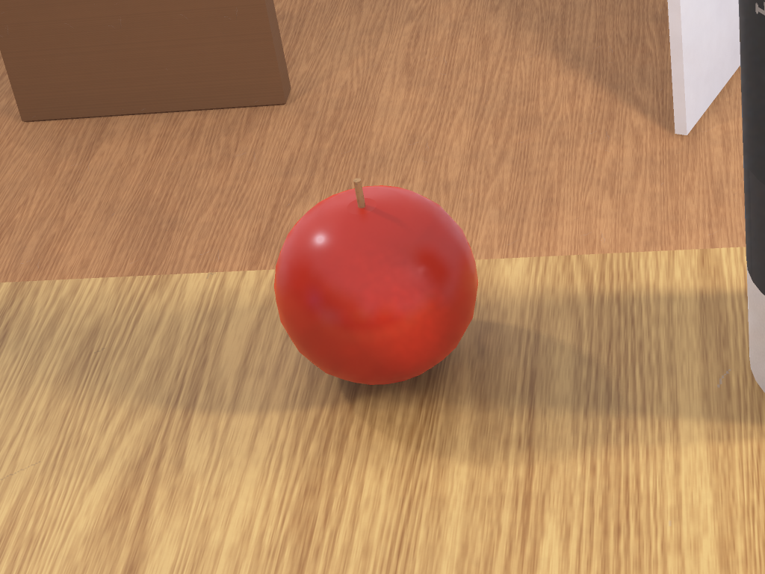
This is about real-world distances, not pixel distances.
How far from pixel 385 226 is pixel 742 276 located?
14.0cm

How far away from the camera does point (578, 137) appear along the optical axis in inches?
74.35

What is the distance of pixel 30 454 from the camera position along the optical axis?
579 mm

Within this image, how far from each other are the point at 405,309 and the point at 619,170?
1307mm

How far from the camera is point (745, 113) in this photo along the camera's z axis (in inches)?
19.75

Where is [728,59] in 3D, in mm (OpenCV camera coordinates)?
(395, -259, 1923)

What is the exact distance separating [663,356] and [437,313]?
0.082 metres

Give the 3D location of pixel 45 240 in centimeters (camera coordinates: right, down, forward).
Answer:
(-37.5, -5.2, 187.6)

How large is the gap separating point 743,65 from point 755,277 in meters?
0.072

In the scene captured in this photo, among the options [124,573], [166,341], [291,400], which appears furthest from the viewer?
[166,341]

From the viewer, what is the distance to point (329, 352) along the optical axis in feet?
1.817

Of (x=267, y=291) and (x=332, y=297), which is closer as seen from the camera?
(x=332, y=297)

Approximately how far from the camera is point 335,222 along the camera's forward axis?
21.81 inches

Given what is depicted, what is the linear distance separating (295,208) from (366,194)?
1.294 metres

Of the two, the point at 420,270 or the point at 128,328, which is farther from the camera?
the point at 128,328

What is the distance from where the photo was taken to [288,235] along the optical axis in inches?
22.46

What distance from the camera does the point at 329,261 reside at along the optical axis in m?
0.546

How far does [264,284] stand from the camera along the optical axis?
0.643 m

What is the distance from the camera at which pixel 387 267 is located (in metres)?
0.542

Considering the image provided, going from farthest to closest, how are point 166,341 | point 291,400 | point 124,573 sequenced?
point 166,341, point 291,400, point 124,573

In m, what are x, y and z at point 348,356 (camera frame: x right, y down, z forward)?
(-0.011, 0.023, 0.552)

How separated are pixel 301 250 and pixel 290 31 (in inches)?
66.74
